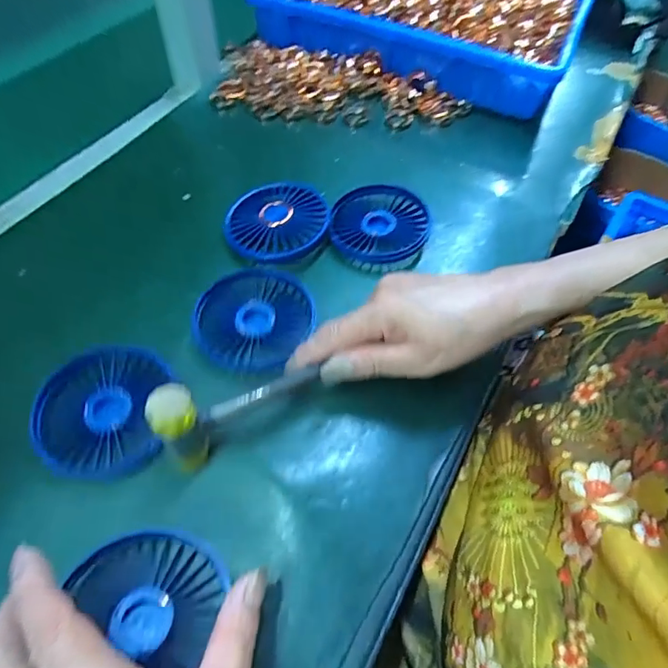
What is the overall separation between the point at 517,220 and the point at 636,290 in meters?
0.218

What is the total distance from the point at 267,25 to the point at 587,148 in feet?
1.230

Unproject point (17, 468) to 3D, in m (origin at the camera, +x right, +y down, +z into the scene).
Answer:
(-0.198, 0.084, 0.298)

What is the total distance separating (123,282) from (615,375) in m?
0.334

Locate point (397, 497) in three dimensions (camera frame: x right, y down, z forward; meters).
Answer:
(0.040, 0.103, 0.300)

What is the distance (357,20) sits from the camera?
0.497 metres

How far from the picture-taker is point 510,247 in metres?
0.445

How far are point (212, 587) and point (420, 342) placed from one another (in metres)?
0.179

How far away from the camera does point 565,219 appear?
442 mm

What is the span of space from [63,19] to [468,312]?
26.43 inches

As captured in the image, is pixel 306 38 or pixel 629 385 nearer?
pixel 629 385

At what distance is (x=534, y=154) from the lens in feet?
1.634

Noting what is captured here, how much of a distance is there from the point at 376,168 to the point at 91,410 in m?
0.352

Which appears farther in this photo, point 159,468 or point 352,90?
point 352,90

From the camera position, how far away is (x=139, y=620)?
24.0 cm

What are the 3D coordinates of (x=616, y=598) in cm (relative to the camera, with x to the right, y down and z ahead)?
(10.2, 9.6, 17.2)

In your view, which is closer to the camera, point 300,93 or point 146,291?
point 146,291

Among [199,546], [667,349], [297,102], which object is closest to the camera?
[667,349]

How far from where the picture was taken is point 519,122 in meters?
0.522

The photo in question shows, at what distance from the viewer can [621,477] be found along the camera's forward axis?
7.46 inches

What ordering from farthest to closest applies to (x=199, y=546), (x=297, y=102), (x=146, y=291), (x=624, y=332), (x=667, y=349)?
(x=297, y=102) > (x=146, y=291) > (x=199, y=546) > (x=624, y=332) > (x=667, y=349)

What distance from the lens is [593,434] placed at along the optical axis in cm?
21.1

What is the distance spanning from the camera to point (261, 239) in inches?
15.09
